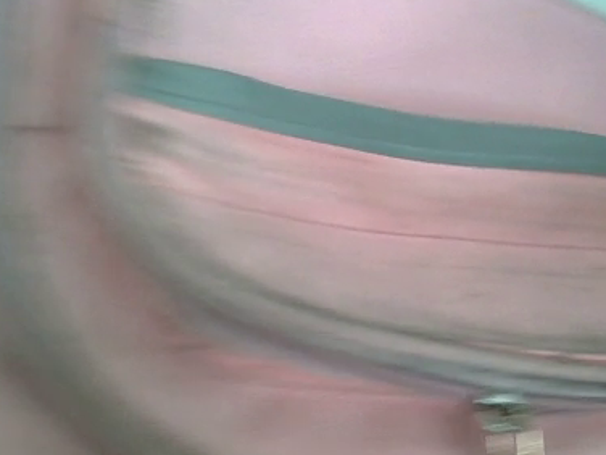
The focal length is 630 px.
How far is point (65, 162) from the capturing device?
0.495 feet

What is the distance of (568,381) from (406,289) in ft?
0.140

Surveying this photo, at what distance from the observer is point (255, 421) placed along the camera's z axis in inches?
5.30

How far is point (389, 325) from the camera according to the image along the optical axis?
135mm

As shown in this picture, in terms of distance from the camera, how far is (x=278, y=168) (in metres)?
0.152

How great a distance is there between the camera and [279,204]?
14.7 cm

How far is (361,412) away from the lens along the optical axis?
13.5cm

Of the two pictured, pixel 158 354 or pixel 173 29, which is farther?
pixel 173 29

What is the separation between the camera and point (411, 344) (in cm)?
13.4

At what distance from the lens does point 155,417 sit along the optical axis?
13.8cm

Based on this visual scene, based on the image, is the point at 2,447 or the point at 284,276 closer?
the point at 284,276

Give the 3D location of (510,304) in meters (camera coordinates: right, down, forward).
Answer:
(0.049, 0.018, 0.145)

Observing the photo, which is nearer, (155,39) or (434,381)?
(434,381)

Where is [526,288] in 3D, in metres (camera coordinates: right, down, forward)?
(0.055, 0.015, 0.149)

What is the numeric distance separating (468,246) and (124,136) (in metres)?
0.085

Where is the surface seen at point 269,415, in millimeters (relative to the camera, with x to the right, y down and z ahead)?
(-7, 41, 135)

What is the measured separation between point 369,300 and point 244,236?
0.031 m

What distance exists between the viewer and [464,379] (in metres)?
0.135

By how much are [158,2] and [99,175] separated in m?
0.051

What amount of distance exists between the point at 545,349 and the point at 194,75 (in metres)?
0.107

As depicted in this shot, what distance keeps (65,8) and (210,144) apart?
0.163 feet
